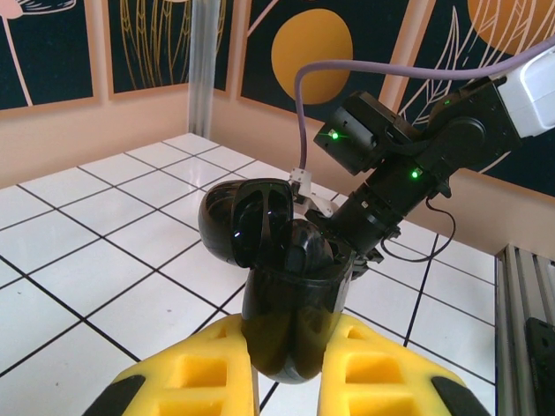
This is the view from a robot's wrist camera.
> Taking 100 centimeters as the threshold, is the white-tiled bench at <84, 263> beyond it from the camera? Answer yes or no.
No
> Q: distance between the white-tiled bench at <84, 263> and the charging case at <292, 298>? Roughly is fine.
Approx. 43 centimeters
> Answer this for the image: the spot at pixel <126, 156> closer to the camera than the charging case at <292, 298>? Answer yes or no.
No
> Estimate the distance from the camera to the spot at pixel <202, 108>. Roughly is fine.
Approx. 85 centimeters
> Find the distance between the spot at pixel <296, 226> and the camera. Roughly is fine.
Approx. 8 centimeters
> If you stretched a string from the spot at pixel <202, 108> straight to the spot at pixel <126, 156>, how long would it be? Roughly is fine.
Approx. 25 centimeters
> The spot at pixel <218, 147> — depth? Roughly is fine.
Approx. 80 centimeters
